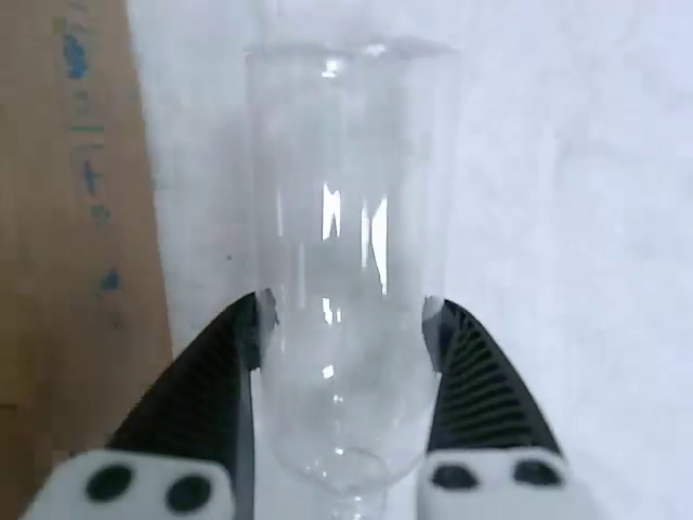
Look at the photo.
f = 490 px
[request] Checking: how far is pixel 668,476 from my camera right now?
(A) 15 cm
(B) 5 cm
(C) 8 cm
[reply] (A) 15 cm
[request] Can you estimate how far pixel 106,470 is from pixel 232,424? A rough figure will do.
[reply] 2 cm
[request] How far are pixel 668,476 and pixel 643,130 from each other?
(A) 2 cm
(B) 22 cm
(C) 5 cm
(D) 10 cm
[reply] (D) 10 cm
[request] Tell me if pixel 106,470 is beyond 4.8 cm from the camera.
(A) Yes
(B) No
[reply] (A) Yes
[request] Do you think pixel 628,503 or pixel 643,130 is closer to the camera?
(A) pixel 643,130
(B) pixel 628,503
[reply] (A) pixel 643,130
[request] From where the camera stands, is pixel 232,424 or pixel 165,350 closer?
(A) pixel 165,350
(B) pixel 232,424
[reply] (B) pixel 232,424
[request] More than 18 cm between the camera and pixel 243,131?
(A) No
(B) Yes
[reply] (A) No
